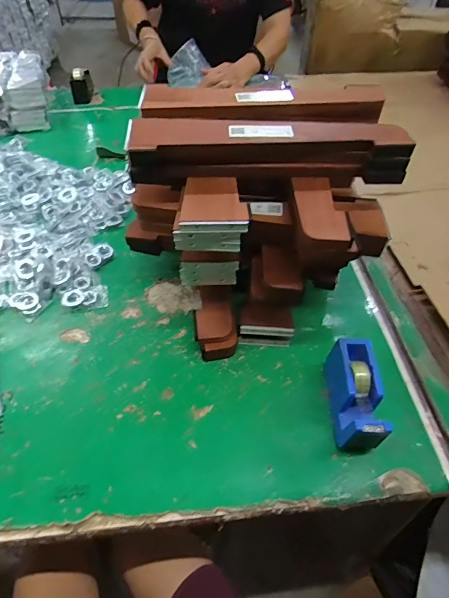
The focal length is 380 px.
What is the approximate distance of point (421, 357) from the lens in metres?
0.58

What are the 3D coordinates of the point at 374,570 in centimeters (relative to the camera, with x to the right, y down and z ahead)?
(28.3, 51.3, 72.0)

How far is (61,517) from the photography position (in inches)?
17.52

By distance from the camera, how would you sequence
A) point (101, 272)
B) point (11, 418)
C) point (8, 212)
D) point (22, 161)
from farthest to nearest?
point (22, 161), point (8, 212), point (101, 272), point (11, 418)

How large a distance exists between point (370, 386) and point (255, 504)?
20.1 cm

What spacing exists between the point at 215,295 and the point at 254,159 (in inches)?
8.26

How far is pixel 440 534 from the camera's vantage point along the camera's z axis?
923 millimetres

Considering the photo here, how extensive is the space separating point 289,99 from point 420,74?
871 millimetres

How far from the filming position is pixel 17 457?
0.49 meters

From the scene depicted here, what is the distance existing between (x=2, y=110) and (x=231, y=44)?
0.71m

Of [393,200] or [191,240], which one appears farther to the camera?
[393,200]

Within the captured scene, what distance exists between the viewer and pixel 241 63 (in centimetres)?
105.2

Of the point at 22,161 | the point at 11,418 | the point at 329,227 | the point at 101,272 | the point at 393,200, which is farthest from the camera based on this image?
the point at 393,200

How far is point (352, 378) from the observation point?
48.6 cm

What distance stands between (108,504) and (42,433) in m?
0.13

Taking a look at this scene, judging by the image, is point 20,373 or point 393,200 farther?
point 393,200

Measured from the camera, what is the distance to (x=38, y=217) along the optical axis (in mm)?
773

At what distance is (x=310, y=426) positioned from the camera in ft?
1.71

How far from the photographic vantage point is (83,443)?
49.6 cm

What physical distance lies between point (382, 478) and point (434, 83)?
116.3 centimetres

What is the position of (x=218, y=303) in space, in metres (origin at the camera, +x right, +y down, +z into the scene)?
(-0.010, 0.007, 0.597)

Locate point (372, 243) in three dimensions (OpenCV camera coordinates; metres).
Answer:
(0.198, -0.075, 0.508)
